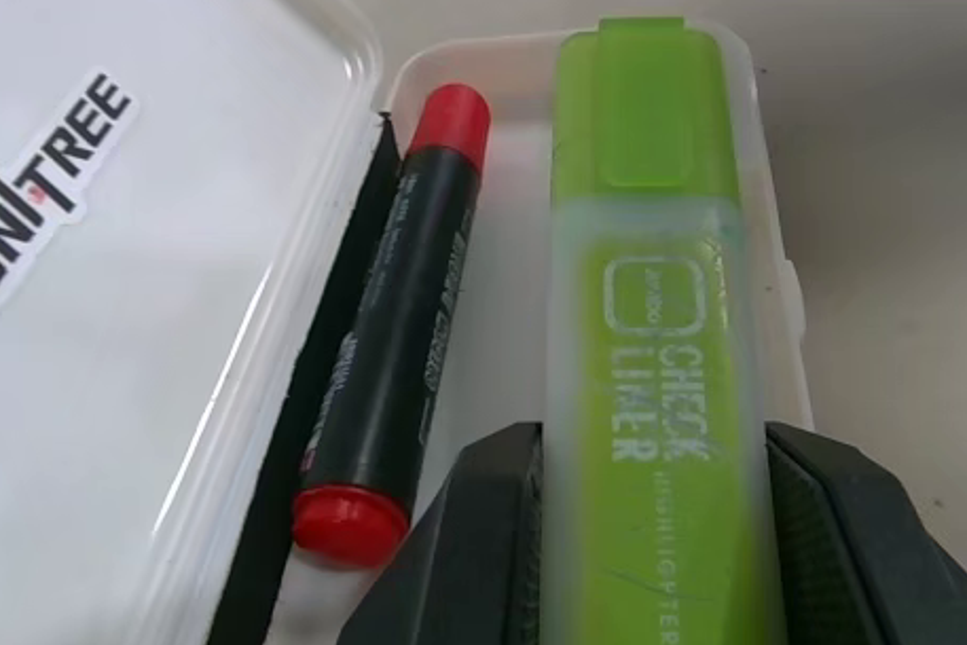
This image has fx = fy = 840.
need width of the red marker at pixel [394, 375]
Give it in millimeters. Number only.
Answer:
16
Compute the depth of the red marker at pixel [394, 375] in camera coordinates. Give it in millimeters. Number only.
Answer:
142
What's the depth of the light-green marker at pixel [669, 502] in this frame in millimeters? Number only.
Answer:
82
